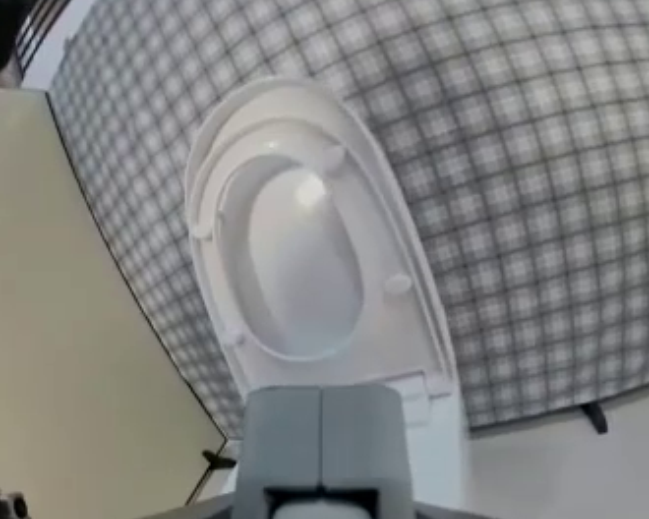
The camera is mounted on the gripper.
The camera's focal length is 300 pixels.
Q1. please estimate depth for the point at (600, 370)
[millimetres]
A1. 569

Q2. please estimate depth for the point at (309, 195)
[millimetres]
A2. 492

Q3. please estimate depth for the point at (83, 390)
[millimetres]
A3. 766

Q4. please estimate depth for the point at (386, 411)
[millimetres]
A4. 77

